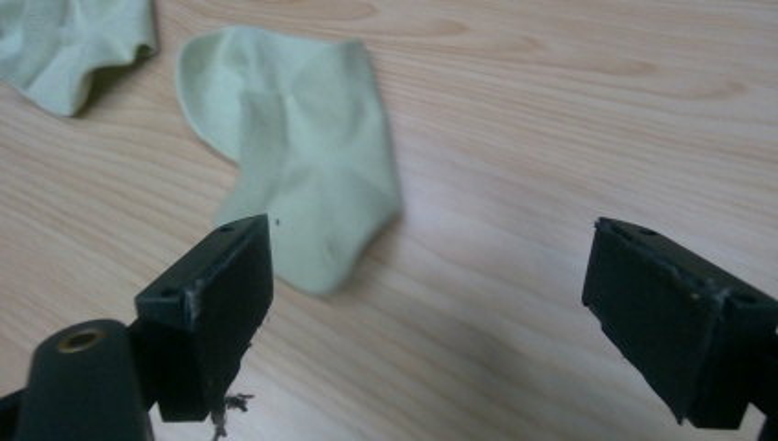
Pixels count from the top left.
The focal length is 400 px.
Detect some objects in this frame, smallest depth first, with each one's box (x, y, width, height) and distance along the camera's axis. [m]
1. light green cloth: [176, 28, 226, 266]; 0.185 m
2. light green cloth: [0, 0, 156, 116]; 0.228 m

